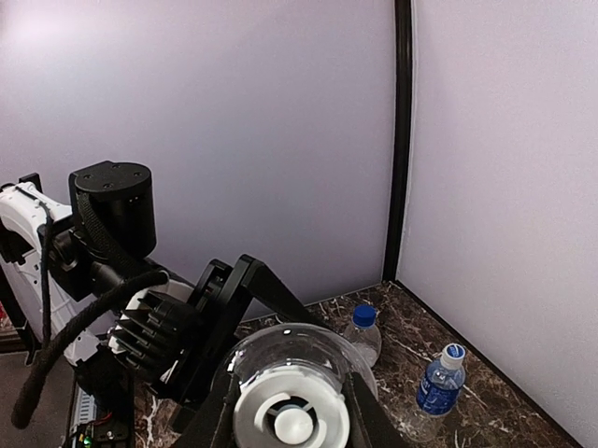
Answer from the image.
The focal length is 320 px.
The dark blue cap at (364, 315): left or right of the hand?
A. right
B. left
A
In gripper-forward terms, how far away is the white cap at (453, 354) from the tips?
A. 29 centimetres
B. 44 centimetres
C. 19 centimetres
C
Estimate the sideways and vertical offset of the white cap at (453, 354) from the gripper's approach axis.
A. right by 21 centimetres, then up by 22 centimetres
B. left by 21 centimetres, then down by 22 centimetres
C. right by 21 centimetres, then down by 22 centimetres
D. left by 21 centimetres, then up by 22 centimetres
C
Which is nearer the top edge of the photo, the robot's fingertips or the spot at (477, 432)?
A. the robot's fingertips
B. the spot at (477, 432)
A
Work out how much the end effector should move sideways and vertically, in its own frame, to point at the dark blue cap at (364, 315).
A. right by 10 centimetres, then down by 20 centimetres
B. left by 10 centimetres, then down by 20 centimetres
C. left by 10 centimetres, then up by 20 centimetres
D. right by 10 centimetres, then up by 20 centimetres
A
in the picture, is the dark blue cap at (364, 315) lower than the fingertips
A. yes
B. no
B
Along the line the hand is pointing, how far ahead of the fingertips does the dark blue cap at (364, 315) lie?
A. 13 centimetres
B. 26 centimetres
B
